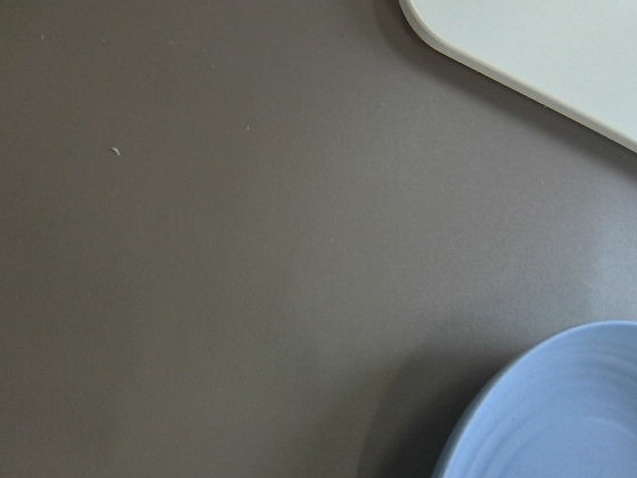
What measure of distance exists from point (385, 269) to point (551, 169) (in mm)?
119

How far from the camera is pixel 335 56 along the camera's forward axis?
25.4cm

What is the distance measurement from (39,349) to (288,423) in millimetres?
95

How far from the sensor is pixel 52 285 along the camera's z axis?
19.0 cm

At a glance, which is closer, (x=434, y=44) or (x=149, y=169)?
(x=149, y=169)

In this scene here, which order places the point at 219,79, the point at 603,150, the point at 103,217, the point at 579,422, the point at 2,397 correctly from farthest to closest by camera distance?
the point at 603,150 → the point at 579,422 → the point at 219,79 → the point at 103,217 → the point at 2,397

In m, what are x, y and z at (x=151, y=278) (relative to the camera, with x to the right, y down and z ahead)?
(-0.064, 0.015, 0.203)

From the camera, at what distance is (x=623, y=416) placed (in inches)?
10.34

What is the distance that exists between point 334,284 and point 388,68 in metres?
0.113

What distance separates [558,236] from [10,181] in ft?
0.832

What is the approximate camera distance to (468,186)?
0.872ft

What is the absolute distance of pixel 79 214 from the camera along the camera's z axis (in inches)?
7.81

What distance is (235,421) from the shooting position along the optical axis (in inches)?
7.95

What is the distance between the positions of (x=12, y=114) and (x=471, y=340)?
0.213 meters

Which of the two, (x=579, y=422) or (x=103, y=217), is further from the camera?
(x=579, y=422)

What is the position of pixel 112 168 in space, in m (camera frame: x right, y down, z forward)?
(-0.080, -0.027, 0.206)

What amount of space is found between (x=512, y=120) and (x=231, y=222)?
16.5 centimetres

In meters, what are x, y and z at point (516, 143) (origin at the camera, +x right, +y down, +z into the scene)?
(0.105, -0.051, 0.283)

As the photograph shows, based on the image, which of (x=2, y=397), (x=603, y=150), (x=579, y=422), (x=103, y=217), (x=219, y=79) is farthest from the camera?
(x=603, y=150)

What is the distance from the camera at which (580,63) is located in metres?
0.310

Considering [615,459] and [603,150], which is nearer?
[615,459]

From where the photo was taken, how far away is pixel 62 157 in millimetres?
201

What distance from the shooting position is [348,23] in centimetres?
26.1
